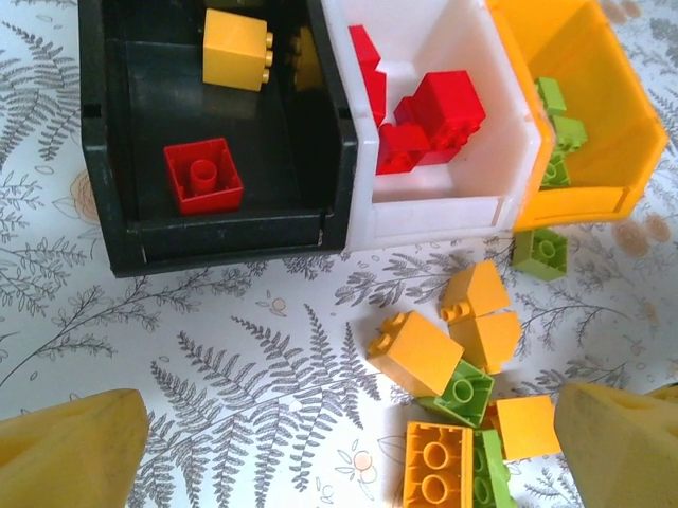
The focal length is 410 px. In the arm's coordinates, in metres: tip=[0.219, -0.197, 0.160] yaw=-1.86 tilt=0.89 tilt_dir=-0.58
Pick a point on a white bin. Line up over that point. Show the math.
White bin: pixel (435, 216)
Going straight down, the gripper lands at: (259, 417)
Error right in the picture ~ 0.094 m
Error up in the picture ~ 0.113 m
Picture right, in the arm's axes = (cos(yaw), sin(yaw)) = (cos(-1.86), sin(-1.86)) = (-0.285, -0.958)
Picture up, in the arm's axes = (-sin(yaw), cos(yaw)) = (0.958, -0.285)
Move = error right * picture right + error up * picture up = 0.094 * (-0.285, -0.958) + 0.113 * (0.958, -0.285) = (0.081, -0.122) m
Target = tip + move = (0.219, -0.197) + (0.081, -0.122) = (0.300, -0.319) m
Length of the move = sqrt(0.081**2 + (-0.122)**2) = 0.146 m
Already lined up (within 0.02 m)? 0.146 >= 0.02, so no
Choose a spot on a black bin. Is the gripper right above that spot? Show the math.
Black bin: pixel (212, 239)
Going straight down, the gripper lands at: (259, 417)
Error right in the picture ~ -0.034 m
Error up in the picture ~ 0.084 m
Picture right, in the arm's axes = (cos(yaw), sin(yaw)) = (cos(-1.86), sin(-1.86)) = (-0.285, -0.958)
Picture up, in the arm's axes = (-sin(yaw), cos(yaw)) = (0.958, -0.285)
Move = error right * picture right + error up * picture up = -0.034 * (-0.285, -0.958) + 0.084 * (0.958, -0.285) = (0.090, 0.009) m
Target = tip + move = (0.219, -0.197) + (0.090, 0.009) = (0.309, -0.188) m
Length of the move = sqrt(0.090**2 + 0.009**2) = 0.090 m
Lined up (within 0.02 m)? 0.090 >= 0.02, so no
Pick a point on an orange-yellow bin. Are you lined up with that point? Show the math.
Orange-yellow bin: pixel (620, 118)
Going straight down, the gripper lands at: (259, 417)
Error right in the picture ~ 0.247 m
Error up in the picture ~ 0.206 m
Picture right, in the arm's axes = (cos(yaw), sin(yaw)) = (cos(-1.86), sin(-1.86)) = (-0.285, -0.958)
Picture up, in the arm's axes = (-sin(yaw), cos(yaw)) = (0.958, -0.285)
Move = error right * picture right + error up * picture up = 0.247 * (-0.285, -0.958) + 0.206 * (0.958, -0.285) = (0.127, -0.295) m
Target = tip + move = (0.219, -0.197) + (0.127, -0.295) = (0.346, -0.492) m
Length of the move = sqrt(0.127**2 + (-0.295)**2) = 0.321 m
Lined up (within 0.02 m)? 0.321 >= 0.02, so no
